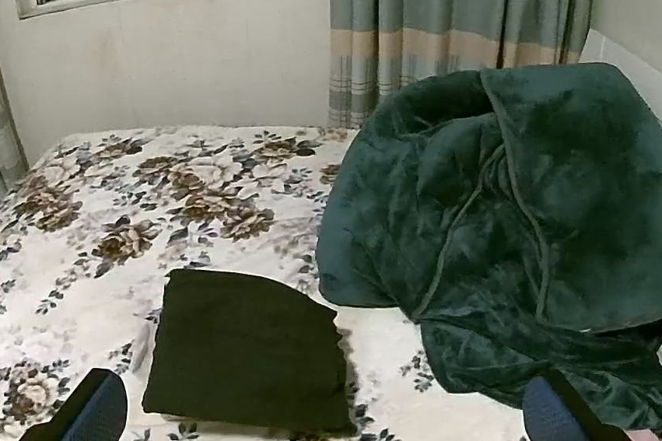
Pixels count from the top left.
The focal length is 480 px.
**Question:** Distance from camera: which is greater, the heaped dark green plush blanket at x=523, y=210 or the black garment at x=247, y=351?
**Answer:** heaped dark green plush blanket

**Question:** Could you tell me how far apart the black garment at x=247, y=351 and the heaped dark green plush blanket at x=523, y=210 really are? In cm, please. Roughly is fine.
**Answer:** 58

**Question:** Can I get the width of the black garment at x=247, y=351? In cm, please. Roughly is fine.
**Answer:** 32

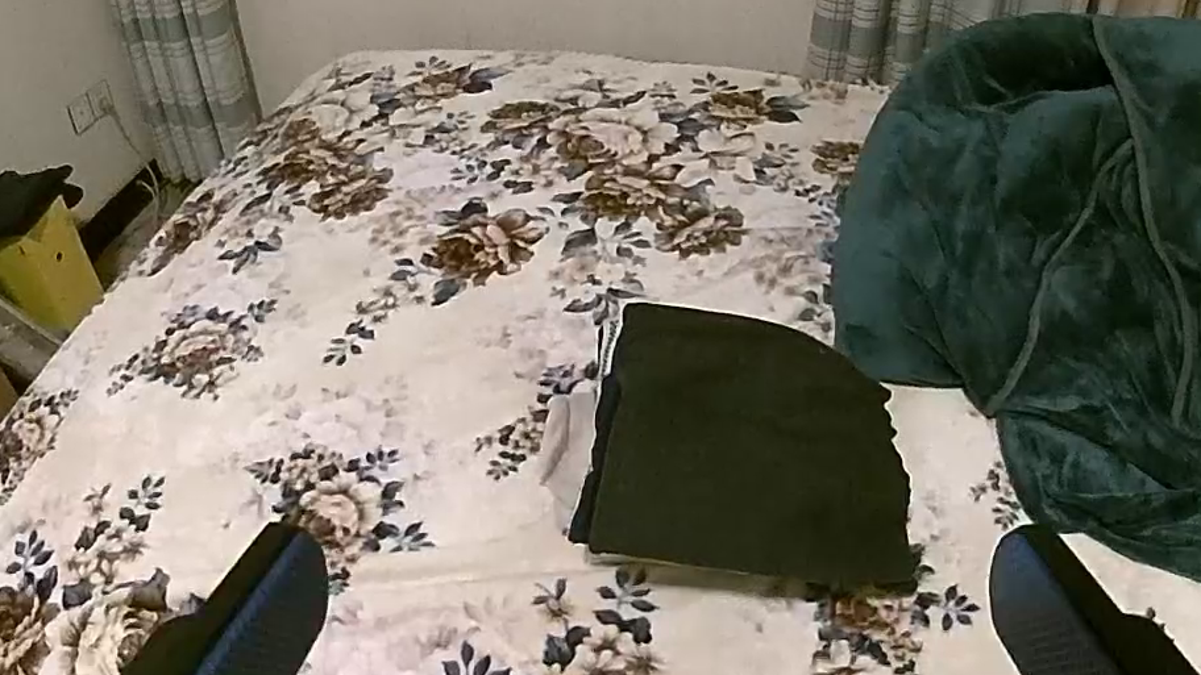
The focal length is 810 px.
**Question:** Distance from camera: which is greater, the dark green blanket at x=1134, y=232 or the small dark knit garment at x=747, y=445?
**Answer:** dark green blanket

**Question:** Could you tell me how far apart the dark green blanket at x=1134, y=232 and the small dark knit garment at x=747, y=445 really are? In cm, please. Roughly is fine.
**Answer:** 58

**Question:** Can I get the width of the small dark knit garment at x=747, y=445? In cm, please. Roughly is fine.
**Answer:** 29

